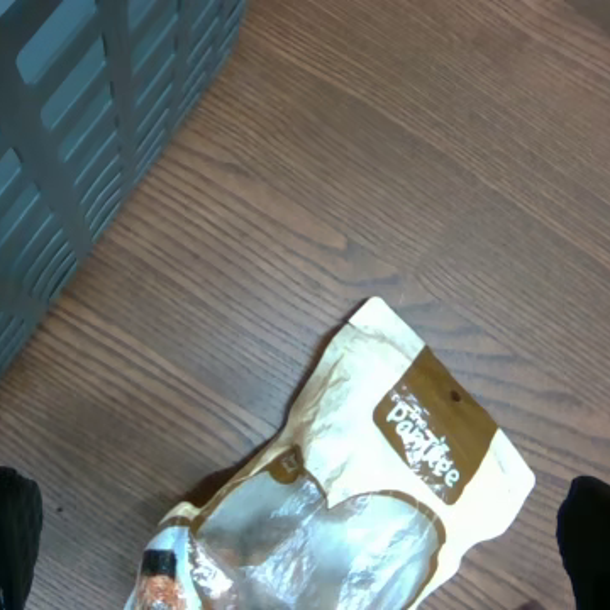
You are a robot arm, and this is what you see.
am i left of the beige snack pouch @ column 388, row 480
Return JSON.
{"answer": true}
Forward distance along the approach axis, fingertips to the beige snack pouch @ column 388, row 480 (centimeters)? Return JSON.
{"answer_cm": 15.2}
